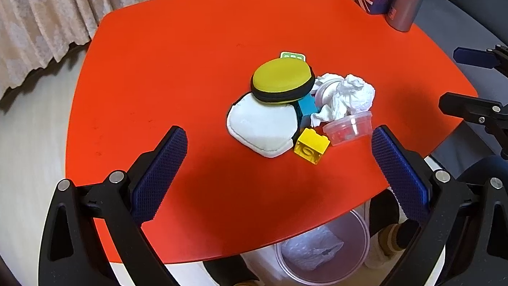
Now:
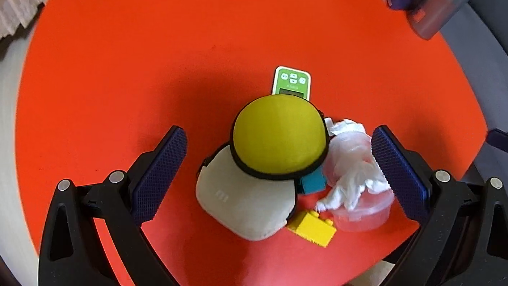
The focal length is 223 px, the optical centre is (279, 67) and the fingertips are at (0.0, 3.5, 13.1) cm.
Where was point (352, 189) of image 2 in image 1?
[335, 105]
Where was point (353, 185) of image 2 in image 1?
[335, 102]
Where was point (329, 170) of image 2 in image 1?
[319, 100]
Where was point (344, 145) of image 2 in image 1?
[328, 83]
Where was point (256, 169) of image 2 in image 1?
[266, 91]
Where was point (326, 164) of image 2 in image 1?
[316, 96]
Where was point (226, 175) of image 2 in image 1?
[248, 109]
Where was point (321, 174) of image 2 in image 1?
[314, 104]
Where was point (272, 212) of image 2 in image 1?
[282, 129]
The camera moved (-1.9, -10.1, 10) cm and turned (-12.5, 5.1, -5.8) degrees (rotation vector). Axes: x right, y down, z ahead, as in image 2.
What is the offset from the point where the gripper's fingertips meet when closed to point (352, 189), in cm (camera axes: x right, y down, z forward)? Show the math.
Same point in image 1: (335, 105)
Lens distortion: too large to triangulate
Depth ≈ 14.5 cm
Right of the camera ≈ 5.6 cm
Down from the camera ≈ 9.3 cm
From the fingertips = (right, down, depth) − fingertips = (5.6, 9.3, 14.5) − (0.0, 3.5, 13.1) = (5.6, 5.8, 1.4) cm
Between the fingers? no
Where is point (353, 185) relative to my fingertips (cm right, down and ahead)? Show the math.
Same point in image 1: (335, 102)
Lens distortion: too large to triangulate
Depth ≈ 14.6 cm
Right of the camera ≈ 5.6 cm
Down from the camera ≈ 9.0 cm
From the fingertips = (right, down, depth) − fingertips = (5.6, 9.0, 14.6) − (0.0, 3.5, 13.1) = (5.6, 5.5, 1.5) cm
Between the fingers? no
